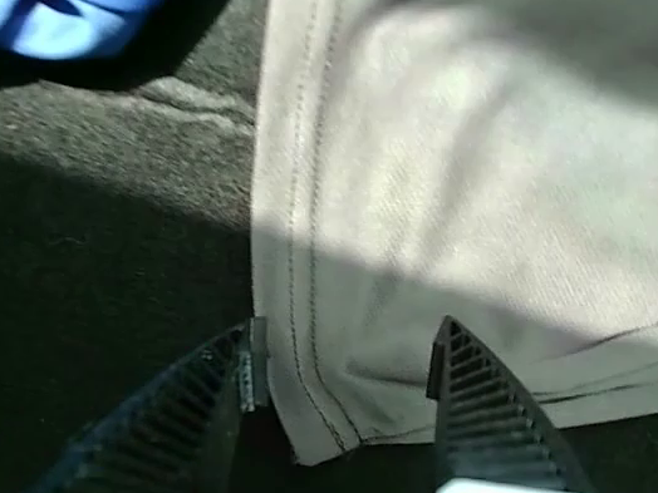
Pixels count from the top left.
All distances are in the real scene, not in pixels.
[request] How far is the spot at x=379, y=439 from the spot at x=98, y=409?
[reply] Roughly 9.2 cm
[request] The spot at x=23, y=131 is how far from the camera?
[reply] Roughly 16.5 cm
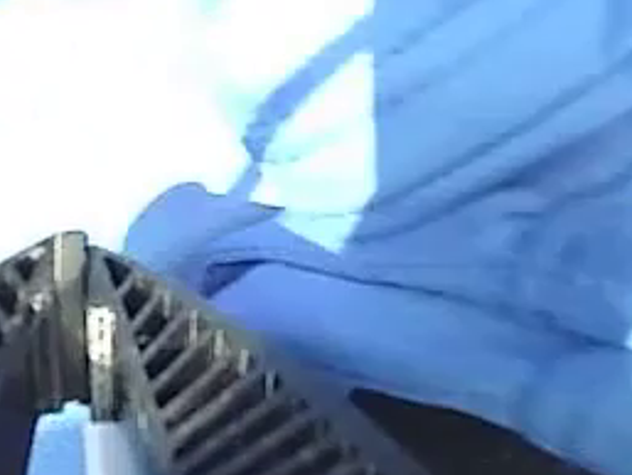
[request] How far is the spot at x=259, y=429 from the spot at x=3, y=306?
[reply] Roughly 3.3 cm
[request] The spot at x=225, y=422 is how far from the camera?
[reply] Roughly 10.3 cm
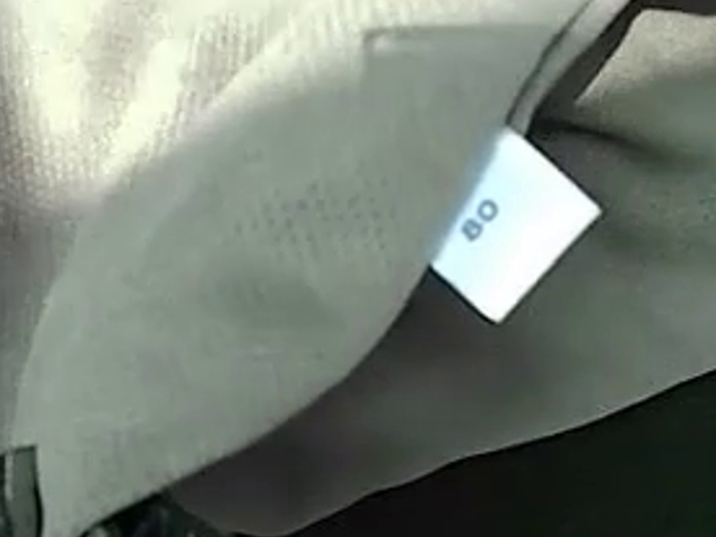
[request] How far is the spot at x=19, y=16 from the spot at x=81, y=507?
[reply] Roughly 7.0 cm
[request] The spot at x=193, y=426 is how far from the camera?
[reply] Roughly 12.6 cm
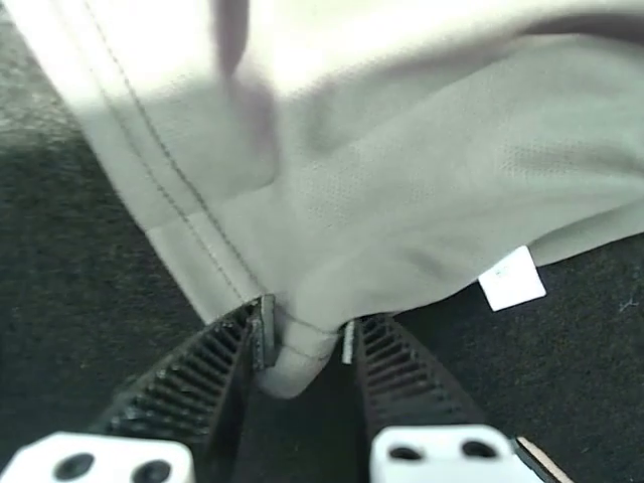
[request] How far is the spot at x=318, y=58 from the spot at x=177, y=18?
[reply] Roughly 4.0 cm
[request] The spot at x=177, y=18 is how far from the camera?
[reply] Roughly 12.5 cm
